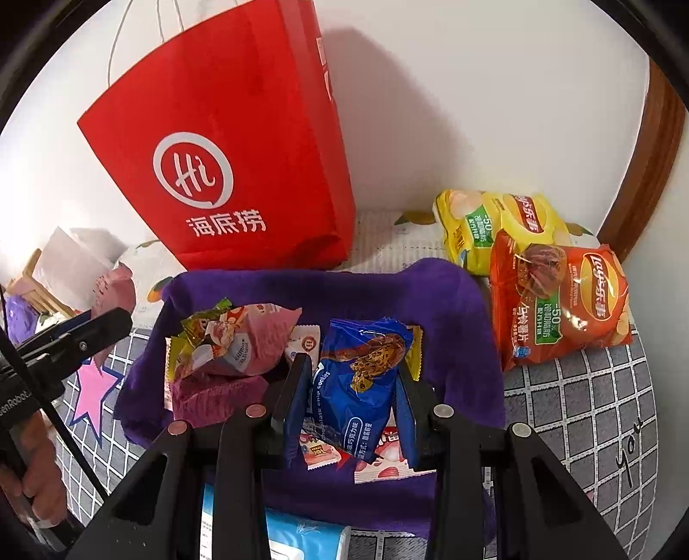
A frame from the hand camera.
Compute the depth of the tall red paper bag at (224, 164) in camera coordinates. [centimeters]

17.1 cm

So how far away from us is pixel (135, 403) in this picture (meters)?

0.191 m

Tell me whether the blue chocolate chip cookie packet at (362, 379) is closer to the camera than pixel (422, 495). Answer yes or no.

Yes

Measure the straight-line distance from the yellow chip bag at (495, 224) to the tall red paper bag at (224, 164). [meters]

0.252 m

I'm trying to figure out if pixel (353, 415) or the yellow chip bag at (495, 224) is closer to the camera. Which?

Pixel (353, 415)

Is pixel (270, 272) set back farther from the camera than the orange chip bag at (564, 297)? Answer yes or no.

Yes

